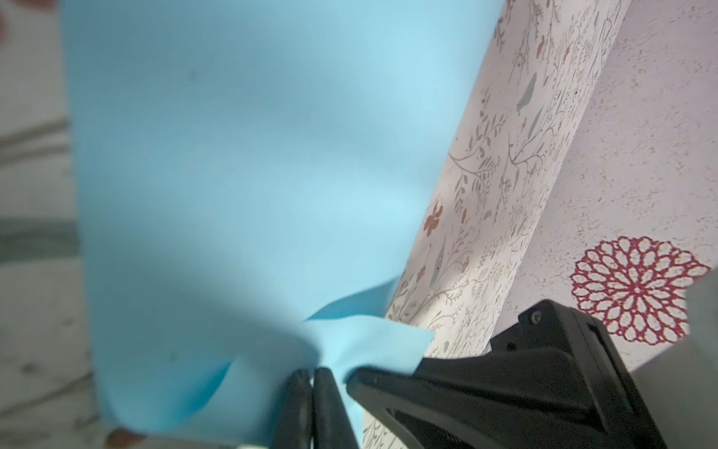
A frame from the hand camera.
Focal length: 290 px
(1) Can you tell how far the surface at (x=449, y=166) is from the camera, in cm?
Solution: Approximately 13.7 centimetres
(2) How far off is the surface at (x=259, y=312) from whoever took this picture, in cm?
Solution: Approximately 6.9 centimetres
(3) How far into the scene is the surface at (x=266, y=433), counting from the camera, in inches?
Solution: Approximately 3.4 inches
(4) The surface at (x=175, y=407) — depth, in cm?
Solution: Approximately 5.8 centimetres
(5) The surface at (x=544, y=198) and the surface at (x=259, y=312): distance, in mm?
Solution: Approximately 582 millimetres
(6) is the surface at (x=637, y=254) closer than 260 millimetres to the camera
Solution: No
